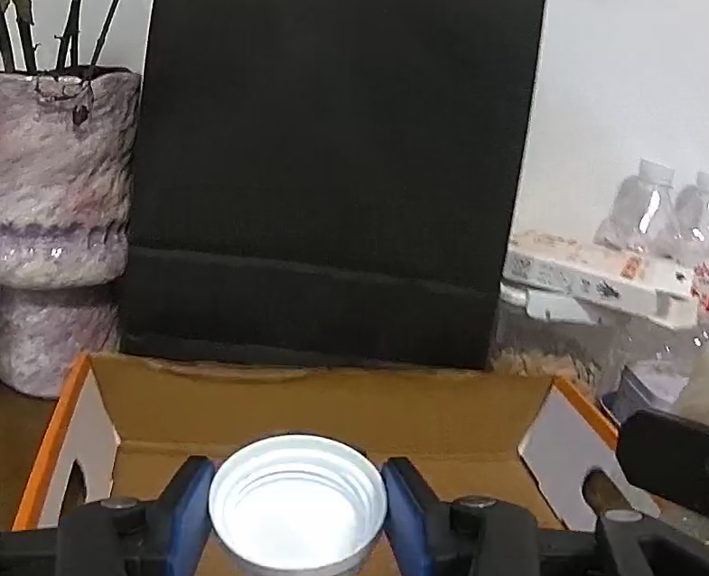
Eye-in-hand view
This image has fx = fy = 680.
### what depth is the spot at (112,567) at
Roughly 7.9 cm

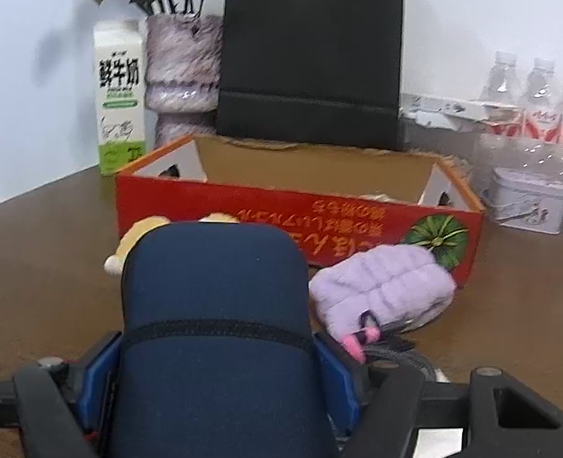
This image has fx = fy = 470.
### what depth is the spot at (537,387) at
Roughly 26.8 cm

